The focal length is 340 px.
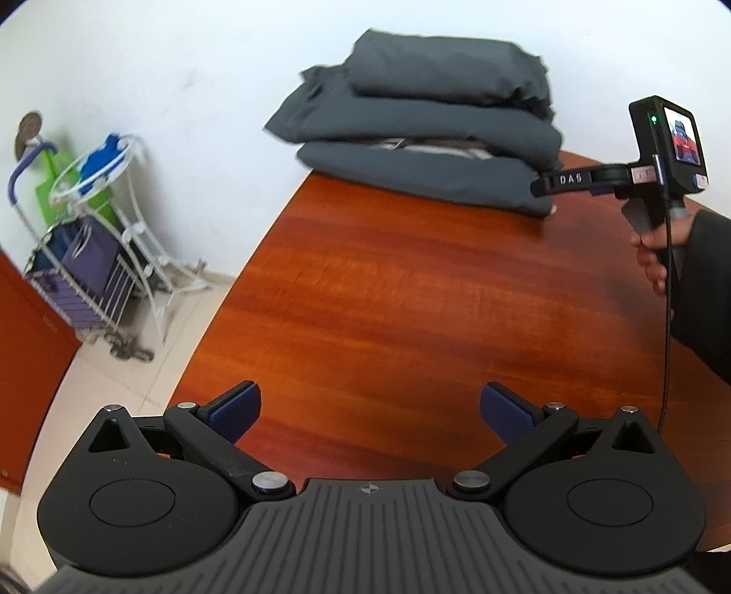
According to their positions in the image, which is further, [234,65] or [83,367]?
[83,367]

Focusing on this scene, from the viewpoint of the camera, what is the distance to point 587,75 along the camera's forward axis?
0.44 m

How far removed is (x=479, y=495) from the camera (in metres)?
0.06

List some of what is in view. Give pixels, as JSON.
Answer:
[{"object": "white wire stand", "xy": [105, 182]}]

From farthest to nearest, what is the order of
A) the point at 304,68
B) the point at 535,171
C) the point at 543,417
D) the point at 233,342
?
the point at 304,68, the point at 535,171, the point at 233,342, the point at 543,417

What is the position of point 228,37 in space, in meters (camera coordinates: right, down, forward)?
(-0.319, -0.595, 0.550)

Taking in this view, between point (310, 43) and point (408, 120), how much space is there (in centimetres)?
33.6

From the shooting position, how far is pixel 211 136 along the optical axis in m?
0.78

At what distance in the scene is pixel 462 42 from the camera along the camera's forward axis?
407 mm

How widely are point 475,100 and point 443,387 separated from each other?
383mm

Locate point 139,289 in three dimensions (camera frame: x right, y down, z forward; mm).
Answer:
(-1049, -58, 1303)

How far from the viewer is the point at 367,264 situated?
1.353 ft

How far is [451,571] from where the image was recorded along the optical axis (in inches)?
1.49

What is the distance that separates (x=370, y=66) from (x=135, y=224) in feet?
3.29

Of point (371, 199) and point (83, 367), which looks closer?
point (371, 199)

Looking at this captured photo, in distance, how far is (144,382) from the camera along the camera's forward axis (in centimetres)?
112.5

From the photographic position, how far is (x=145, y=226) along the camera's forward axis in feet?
3.28

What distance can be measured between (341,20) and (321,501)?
727 millimetres
